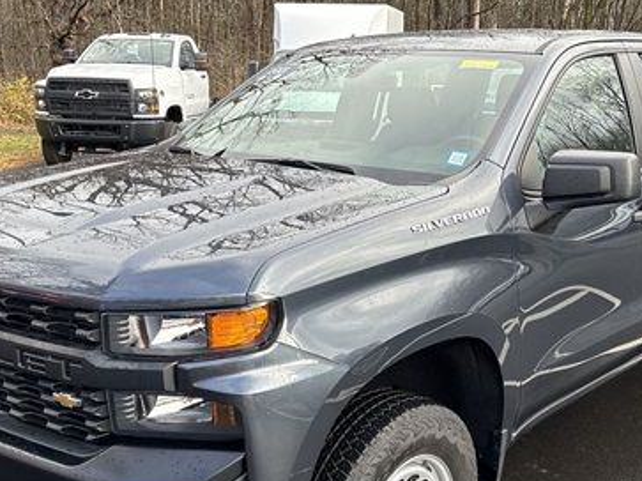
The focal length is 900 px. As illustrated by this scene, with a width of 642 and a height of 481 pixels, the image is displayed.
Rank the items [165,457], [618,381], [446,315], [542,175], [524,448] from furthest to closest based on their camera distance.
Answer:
[618,381]
[524,448]
[542,175]
[446,315]
[165,457]

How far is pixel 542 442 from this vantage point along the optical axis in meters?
4.41

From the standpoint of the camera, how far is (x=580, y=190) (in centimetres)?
303

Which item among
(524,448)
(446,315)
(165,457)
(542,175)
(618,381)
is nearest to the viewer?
(165,457)

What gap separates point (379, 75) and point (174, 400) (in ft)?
6.80

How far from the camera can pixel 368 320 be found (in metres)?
2.55

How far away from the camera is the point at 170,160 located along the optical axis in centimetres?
377

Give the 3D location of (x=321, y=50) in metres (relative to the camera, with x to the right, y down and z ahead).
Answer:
(0.00, -0.93, 4.50)

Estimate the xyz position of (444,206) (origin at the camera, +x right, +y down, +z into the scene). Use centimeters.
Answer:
(40, -11, 292)

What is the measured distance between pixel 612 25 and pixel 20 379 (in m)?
31.6

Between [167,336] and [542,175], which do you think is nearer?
[167,336]

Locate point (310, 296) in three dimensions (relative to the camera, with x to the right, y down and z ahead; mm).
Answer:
(-28, 151, 2418)

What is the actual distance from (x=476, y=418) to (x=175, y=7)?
29.5 m

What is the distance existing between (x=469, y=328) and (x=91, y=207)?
4.19 ft

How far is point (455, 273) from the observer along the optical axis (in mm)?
2860

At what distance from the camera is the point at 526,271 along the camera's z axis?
3.15 meters

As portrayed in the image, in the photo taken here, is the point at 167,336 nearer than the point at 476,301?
Yes

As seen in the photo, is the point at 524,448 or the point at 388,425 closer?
the point at 388,425

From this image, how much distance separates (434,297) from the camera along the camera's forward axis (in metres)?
2.75

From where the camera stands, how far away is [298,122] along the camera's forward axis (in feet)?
12.7

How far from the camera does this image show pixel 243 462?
228 centimetres

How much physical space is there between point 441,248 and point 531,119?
0.83 meters

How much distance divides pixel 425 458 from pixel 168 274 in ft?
3.46
